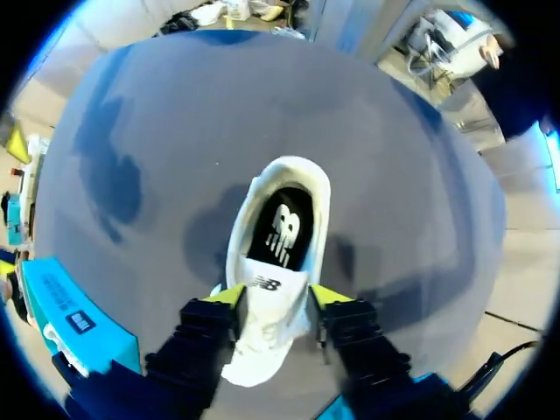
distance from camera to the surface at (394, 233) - 24 cm
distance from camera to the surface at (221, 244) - 22 cm
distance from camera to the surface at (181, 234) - 22 cm
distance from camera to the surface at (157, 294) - 21 cm
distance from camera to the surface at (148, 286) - 21 cm
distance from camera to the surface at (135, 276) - 21 cm
